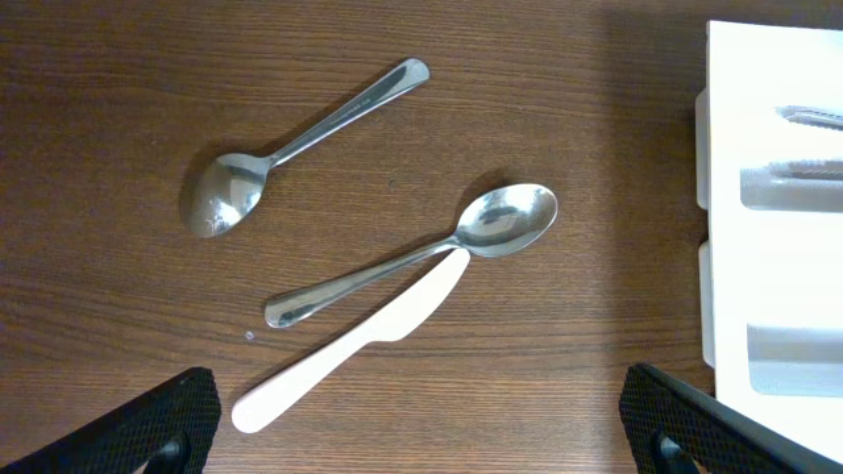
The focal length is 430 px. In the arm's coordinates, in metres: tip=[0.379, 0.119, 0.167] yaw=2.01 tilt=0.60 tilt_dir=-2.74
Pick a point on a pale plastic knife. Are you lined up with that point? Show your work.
Pale plastic knife: at (387, 327)
Going straight down, the gripper lands at: (413, 330)
Gap right in the picture ≈ -0.017 m
Gap up in the picture ≈ 0.002 m
Picture right, in the arm's axes = (cos(yaw), sin(yaw)) = (cos(2.01), sin(2.01)) = (-0.425, 0.905)
Picture up, in the arm's axes = (-sin(yaw), cos(yaw)) = (-0.905, -0.425)
Move = gap right · picture right + gap up · picture up = -0.017 · (-0.425, 0.905) + 0.002 · (-0.905, -0.425) = (0.005, -0.016) m
Target = tip + move = (0.379, 0.119) + (0.005, -0.016) = (0.384, 0.103) m
Distance to move = √(0.005² + (-0.016)²) = 0.017 m
Lined up (within 0.02 m)? 0.017 < 0.02, so yes
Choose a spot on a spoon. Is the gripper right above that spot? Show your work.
Spoon: at (510, 215)
Going straight down, the gripper lands at: (413, 330)
Gap right in the picture ≈ 0.061 m
Gap up in the picture ≈ 0.074 m
Picture right, in the arm's axes = (cos(yaw), sin(yaw)) = (cos(2.01), sin(2.01)) = (-0.425, 0.905)
Picture up, in the arm's axes = (-sin(yaw), cos(yaw)) = (-0.905, -0.425)
Move = gap right · picture right + gap up · picture up = 0.061 · (-0.425, 0.905) + 0.074 · (-0.905, -0.425) = (-0.093, 0.024) m
Target = tip + move = (0.379, 0.119) + (-0.093, 0.024) = (0.286, 0.143) m
Distance to move = √((-0.093)² + 0.024²) = 0.096 m
Lined up (within 0.02 m)? 0.096 ≥ 0.02, so no
